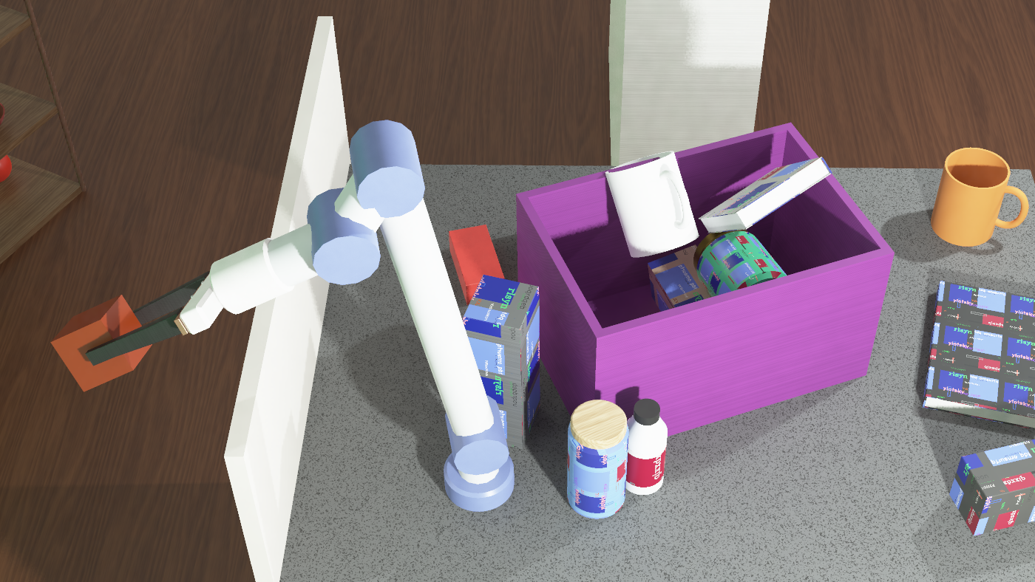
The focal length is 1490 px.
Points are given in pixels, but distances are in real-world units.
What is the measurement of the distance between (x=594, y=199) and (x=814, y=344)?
32.7 centimetres

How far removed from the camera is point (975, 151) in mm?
2060

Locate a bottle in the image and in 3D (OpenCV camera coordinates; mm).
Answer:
[645,448], at (148, 183, 1721)

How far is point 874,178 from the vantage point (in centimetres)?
217.8

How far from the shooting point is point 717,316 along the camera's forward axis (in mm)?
1717

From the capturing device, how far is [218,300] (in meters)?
1.449

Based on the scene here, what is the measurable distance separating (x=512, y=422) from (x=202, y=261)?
1579mm

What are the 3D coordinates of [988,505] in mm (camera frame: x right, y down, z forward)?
(537, 245, 1695)

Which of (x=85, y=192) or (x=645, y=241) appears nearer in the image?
(x=645, y=241)

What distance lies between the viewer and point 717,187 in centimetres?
194.4

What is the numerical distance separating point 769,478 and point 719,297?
0.816 feet

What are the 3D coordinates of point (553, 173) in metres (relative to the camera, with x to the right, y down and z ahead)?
(0.053, -0.174, 2.197)

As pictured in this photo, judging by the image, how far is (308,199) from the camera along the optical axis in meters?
1.872

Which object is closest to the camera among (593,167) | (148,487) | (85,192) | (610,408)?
(610,408)

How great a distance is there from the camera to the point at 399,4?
3877 millimetres

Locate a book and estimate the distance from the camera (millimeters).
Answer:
(765, 196), 1713 millimeters

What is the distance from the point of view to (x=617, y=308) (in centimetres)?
199.8

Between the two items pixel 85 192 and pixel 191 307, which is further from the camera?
pixel 85 192

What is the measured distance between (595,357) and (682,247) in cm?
36.2
